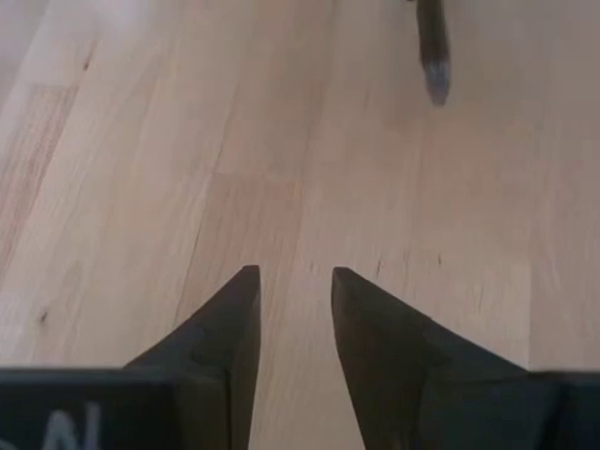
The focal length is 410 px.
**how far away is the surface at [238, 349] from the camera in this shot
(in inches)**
2.4 inches.

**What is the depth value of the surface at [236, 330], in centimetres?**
6.6 centimetres.

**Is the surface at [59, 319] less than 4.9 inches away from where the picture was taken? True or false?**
False.

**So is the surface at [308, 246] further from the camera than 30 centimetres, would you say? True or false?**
False.

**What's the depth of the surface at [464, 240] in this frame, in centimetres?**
Its depth is about 17.4 centimetres.

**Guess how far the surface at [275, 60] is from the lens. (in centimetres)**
Somewhere near 21.2 centimetres.

